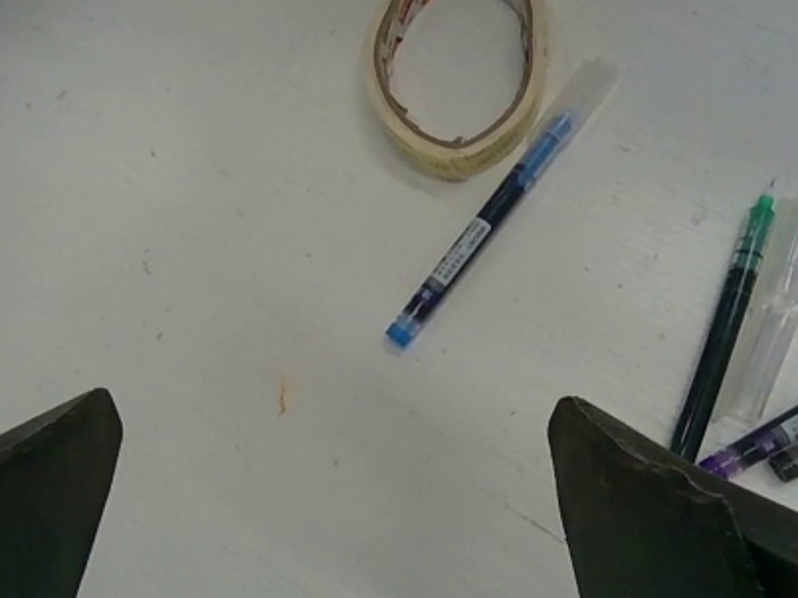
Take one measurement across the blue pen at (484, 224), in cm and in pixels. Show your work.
Actual span ≈ 14.5 cm
Edge pixels: (396, 343), (606, 62)
Span in pixels = sqrt((606 - 396)^2 + (343 - 62)^2) = 351 px
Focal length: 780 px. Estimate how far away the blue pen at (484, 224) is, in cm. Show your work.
Depth = focal length * actual span / span in pixels = 780 * 14.5 / 351 = 32.2 cm
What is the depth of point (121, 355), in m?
0.330
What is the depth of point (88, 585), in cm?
30.2
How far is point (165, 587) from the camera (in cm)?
29.4
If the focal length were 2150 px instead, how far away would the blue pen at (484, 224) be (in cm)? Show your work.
Depth = focal length * actual span / span in pixels = 2150 * 14.5 / 351 = 88.8 cm
